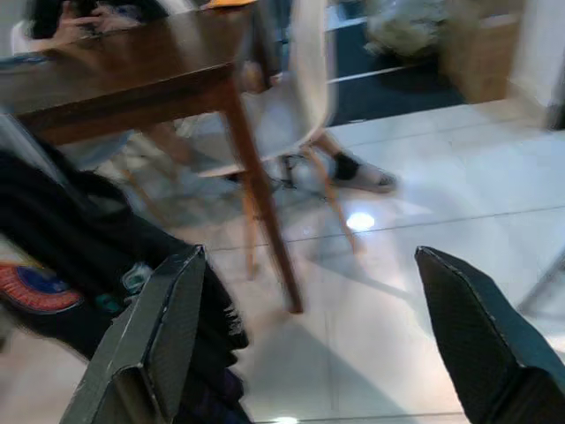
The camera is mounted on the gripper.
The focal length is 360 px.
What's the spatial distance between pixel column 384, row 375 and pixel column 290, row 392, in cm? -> approx. 22.6 cm
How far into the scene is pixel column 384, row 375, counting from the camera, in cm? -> approx. 82.7 cm
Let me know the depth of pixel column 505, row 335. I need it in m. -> approx. 0.071 m
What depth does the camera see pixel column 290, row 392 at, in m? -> approx. 0.847 m
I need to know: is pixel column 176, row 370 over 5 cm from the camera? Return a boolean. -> true
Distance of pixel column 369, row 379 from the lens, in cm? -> approx. 83.0 cm
